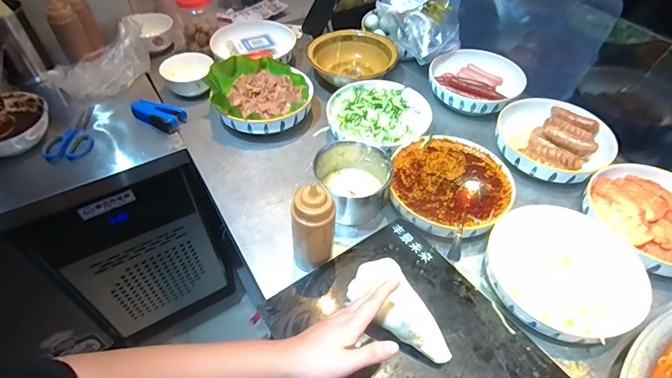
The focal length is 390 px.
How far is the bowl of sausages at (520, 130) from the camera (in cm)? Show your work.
Opposite edges: (496, 118), (615, 158)
True span ≈ 26.5 cm
Apparent span = √((615 - 496)² + (158 - 118)²) = 126 px
Distance = focal length × true span / apparent span = 390 × 26.5 / 126 = 82.0 cm
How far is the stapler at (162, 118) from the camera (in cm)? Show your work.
Opposite edges: (130, 106), (187, 119)
True span ≈ 13.2 cm
Apparent span = √((187 - 130)² + (119 - 106)²) = 58 px
Distance = focal length × true span / apparent span = 390 × 13.2 / 58 = 88.8 cm
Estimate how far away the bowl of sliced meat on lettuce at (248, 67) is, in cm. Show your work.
Opposite edges: (202, 80), (310, 80)
True span ≈ 24.8 cm
Apparent span = 310 - 202 = 108 px
Distance = focal length × true span / apparent span = 390 × 24.8 / 108 = 89.6 cm
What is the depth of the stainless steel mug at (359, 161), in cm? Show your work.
Opposite edges: (352, 140), (352, 225)
True span ≈ 16.0 cm
Apparent span = 225 - 140 = 85 px
Distance = focal length × true span / apparent span = 390 × 16.0 / 85 = 73.4 cm
